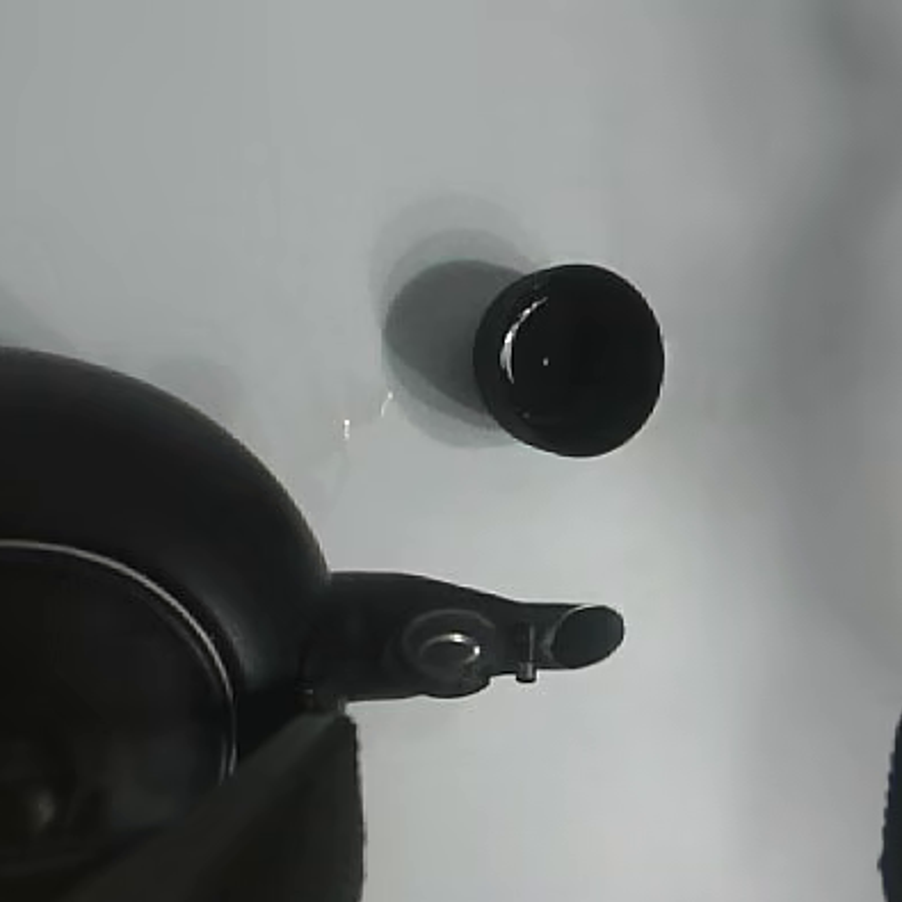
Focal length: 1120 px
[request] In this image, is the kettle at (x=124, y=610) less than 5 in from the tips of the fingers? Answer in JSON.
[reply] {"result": true}
